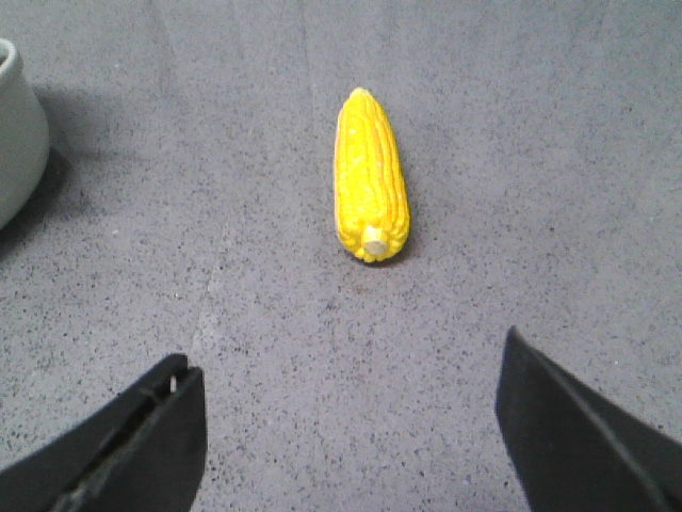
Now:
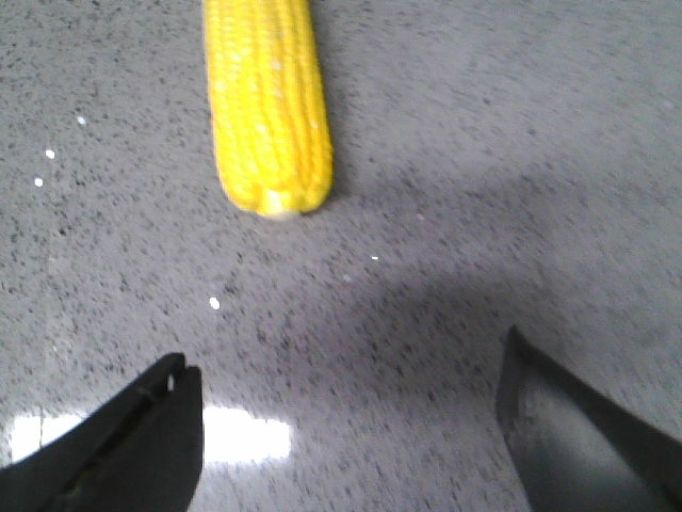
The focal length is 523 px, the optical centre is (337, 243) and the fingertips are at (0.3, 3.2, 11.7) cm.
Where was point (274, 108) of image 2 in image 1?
[376, 181]
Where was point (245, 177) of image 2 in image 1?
[355, 215]
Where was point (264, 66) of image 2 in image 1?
[371, 164]
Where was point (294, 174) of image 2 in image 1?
[386, 214]
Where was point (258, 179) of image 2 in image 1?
[363, 216]
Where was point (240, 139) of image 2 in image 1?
[353, 195]
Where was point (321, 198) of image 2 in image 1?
[401, 243]
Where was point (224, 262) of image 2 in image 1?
[328, 291]
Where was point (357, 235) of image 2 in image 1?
[425, 280]
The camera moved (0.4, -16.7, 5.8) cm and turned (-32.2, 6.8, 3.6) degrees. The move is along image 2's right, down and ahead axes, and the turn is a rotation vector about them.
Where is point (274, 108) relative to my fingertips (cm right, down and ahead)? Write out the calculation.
In image 1: (376, 181)
Lens distortion: small
Corrected for the turn = (376, 181) rotated by (32.2, -6.8, -3.6) degrees = (298, -181)
Shift in y = -181 - 108 = -289 px
Pixels from centre = -181 - 243 = -424 px
Depth = (focal length × move down - pixels from centre × move ahead) / shift = (523 × (-16.7) - (-424) × 5.8) / (-289) = (-8734.1 - (-2459.2)) / (-289) = -6274.9 / (-289) = 21.7 cm
Right of the camera = (x - centre x) × depth / focal length = (274 - 337) × 21.7 / 523 = -2.6 cm
Down from the camera = (y - centre y) × depth / focal length = (108 - 243) × 21.7 / 523 = -5.6 cm
From the fingertips = (right, down, depth) - fingertips = (-2.6, -5.6, 21.7) - (0.3, 3.2, 11.7) = (-2.9, -8.8, 10.0) cm
If I closed now, would that point be between the fingertips? no
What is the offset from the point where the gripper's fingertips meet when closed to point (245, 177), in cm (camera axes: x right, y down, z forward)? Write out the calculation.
In image 1: (355, 215)
Lens distortion: small
Corrected for the turn = (355, 215) rotated by (32.2, -6.8, -3.6) degrees = (275, -127)
Shift in y = -127 - 177 = -304 px
Pixels from centre = -127 - 243 = -370 px
Depth = (focal length × move down - pixels from centre × move ahead) / shift = (523 × (-16.7) - (-370) × 5.8) / (-304) = (-8734.1 - (-2146)) / (-304) = -6588.1 / (-304) = 21.7 cm
Right of the camera = (x - centre x) × depth / focal length = (245 - 337) × 21.7 / 523 = -3.8 cm
Down from the camera = (y - centre y) × depth / focal length = (177 - 243) × 21.7 / 523 = -2.7 cm
From the fingertips = (right, down, depth) - fingertips = (-3.8, -2.7, 21.7) - (0.3, 3.2, 11.7) = (-4.1, -5.9, 10.0) cm
If I closed now, would that point be between the fingertips? no
